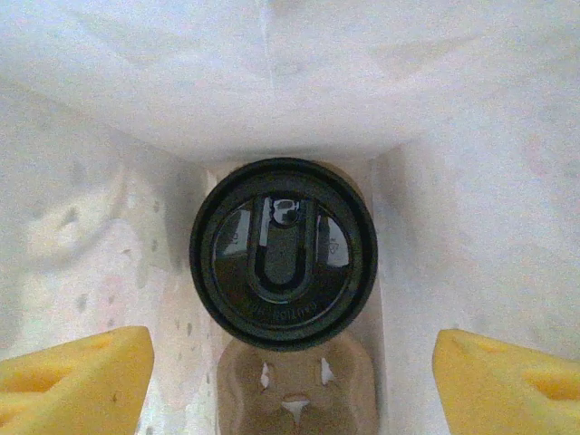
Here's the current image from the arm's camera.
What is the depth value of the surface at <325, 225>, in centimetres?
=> approx. 15.7 cm
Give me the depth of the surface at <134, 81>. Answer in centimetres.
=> approx. 8.6 cm
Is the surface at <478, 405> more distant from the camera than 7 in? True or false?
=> false
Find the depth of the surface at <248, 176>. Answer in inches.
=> approx. 6.2 in
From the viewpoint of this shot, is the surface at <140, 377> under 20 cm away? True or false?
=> true
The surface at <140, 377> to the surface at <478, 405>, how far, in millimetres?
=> approx. 78 mm
